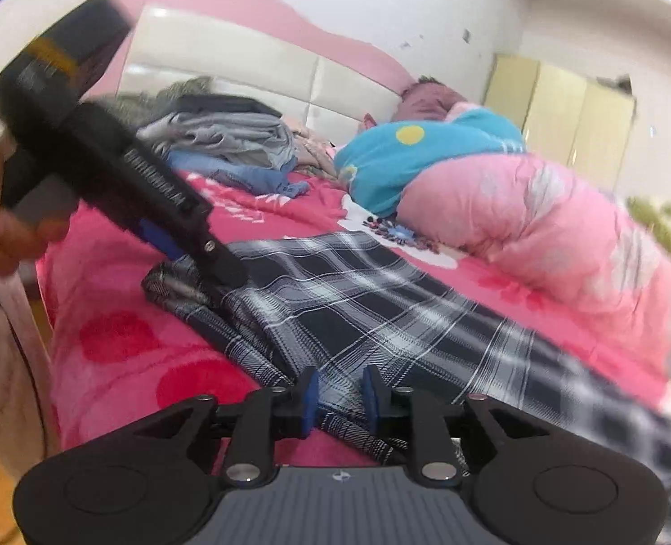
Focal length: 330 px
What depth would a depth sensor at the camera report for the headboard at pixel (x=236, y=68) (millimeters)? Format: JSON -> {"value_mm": 845}
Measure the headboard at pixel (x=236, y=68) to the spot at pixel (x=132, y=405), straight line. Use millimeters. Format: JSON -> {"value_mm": 1013}
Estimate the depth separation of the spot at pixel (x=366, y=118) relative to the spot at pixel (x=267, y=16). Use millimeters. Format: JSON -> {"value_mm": 416}
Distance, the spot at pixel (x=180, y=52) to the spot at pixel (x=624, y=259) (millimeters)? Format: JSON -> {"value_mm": 1101}
